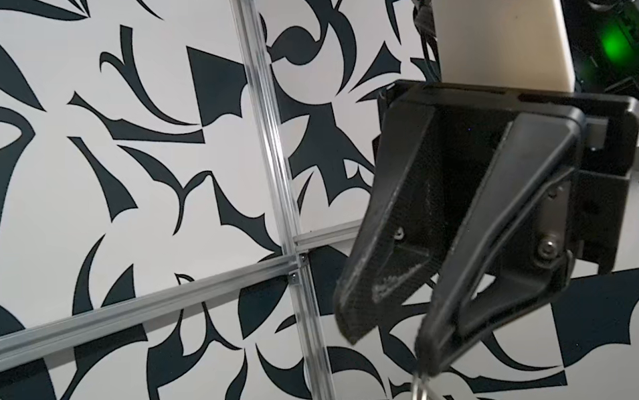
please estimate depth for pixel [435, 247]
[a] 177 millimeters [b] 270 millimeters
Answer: [a] 177 millimeters
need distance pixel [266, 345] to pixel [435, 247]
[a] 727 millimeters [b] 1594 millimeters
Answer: [a] 727 millimeters
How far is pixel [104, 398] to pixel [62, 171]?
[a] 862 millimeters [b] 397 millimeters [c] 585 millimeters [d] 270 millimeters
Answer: [d] 270 millimeters
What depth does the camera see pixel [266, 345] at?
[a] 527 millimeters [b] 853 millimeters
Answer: [b] 853 millimeters
